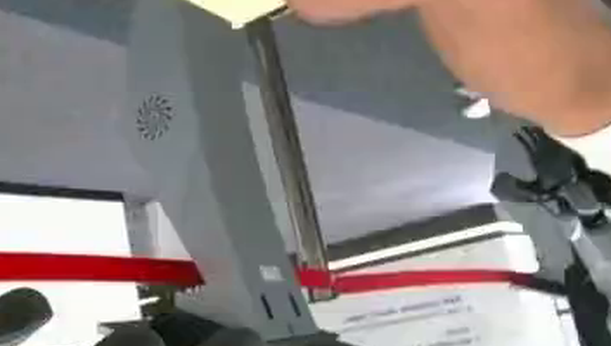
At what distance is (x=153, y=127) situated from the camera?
149.2 cm

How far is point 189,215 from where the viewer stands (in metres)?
1.433

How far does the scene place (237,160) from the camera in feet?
4.917

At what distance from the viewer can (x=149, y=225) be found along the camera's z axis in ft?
14.557

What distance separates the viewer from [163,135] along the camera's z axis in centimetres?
147.7

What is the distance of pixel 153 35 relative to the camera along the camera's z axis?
59.65 inches

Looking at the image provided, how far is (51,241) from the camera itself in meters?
3.597

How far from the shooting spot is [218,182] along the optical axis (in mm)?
1424

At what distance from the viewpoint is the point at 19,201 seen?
3.489m
